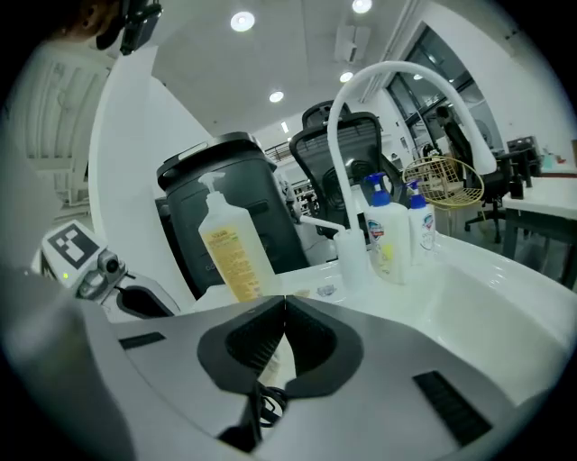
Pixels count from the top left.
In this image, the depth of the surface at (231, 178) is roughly 50.2 cm.
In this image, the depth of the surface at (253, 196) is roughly 52.5 cm.
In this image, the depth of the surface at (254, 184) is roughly 52.6 cm.
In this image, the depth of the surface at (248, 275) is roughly 25.0 cm.
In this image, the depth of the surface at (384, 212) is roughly 19.1 cm.
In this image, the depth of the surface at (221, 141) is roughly 42.6 cm.
